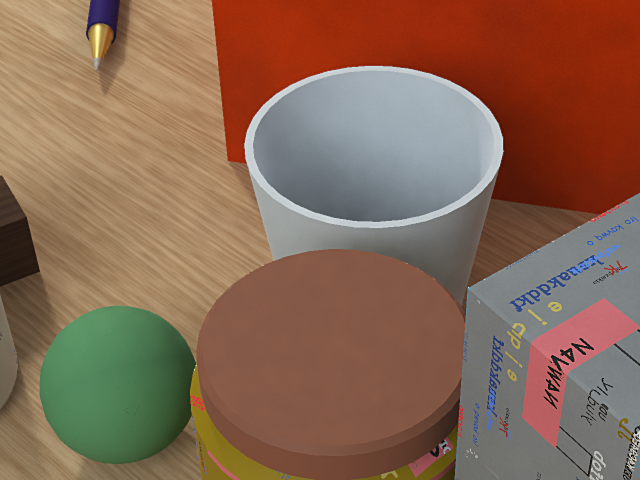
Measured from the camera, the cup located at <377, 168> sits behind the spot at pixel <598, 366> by 22.8 cm.
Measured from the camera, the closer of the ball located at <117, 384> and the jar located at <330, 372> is the jar.
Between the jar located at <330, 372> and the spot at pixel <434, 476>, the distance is 4.2 cm.
